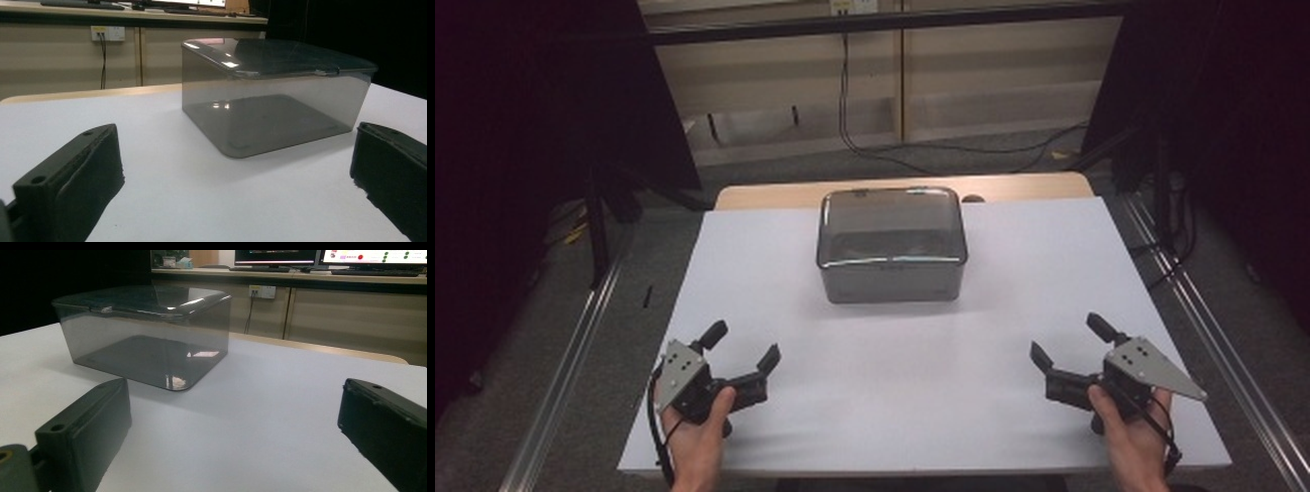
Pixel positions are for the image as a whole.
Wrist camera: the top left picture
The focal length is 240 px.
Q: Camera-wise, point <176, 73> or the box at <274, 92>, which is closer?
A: the box at <274, 92>
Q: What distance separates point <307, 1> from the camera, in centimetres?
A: 138.2 centimetres
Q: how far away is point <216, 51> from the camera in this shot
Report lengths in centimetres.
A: 29.8 centimetres
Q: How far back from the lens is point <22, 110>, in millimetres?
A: 336 millimetres
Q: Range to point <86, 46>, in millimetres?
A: 1297 millimetres
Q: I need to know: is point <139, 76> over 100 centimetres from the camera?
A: yes
